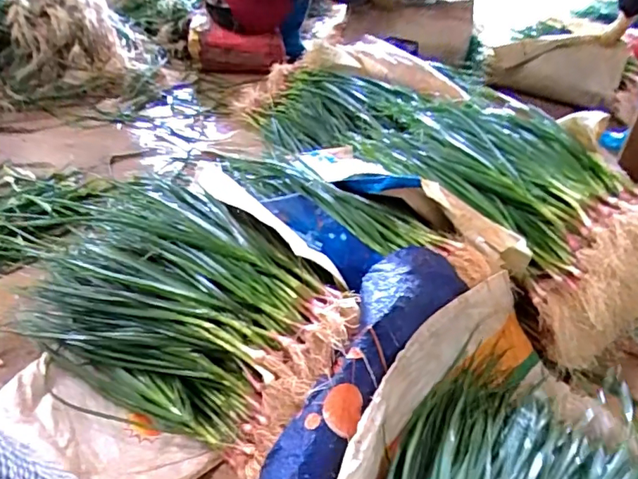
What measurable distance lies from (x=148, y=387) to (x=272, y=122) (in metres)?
1.09

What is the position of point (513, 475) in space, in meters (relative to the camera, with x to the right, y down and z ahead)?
(0.251, 0.304, 0.651)

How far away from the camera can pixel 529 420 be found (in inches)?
28.56

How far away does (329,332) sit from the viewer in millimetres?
745

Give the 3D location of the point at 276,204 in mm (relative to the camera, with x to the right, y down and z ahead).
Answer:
(-85, -68, 1072)

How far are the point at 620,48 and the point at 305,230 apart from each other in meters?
1.71

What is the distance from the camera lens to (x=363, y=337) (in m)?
0.72

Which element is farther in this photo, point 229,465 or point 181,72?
point 181,72

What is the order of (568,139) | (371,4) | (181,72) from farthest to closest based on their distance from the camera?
1. (181,72)
2. (371,4)
3. (568,139)

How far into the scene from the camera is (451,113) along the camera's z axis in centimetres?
125.7

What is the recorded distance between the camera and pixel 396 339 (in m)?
0.75

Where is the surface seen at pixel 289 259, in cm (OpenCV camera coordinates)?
(-5.0, 3.5, 88.8)

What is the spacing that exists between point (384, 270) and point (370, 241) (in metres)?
0.20

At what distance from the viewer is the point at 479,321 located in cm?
86.9

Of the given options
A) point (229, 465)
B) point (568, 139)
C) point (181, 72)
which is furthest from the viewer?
point (181, 72)

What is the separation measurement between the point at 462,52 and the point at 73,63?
1.37 m

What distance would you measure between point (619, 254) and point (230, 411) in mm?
702

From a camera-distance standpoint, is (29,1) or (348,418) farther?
(29,1)

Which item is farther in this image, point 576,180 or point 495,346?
point 576,180

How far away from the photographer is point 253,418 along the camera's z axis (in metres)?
0.80

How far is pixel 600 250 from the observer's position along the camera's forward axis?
901mm

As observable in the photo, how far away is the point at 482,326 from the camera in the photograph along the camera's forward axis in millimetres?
871

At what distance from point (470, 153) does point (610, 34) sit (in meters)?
1.30
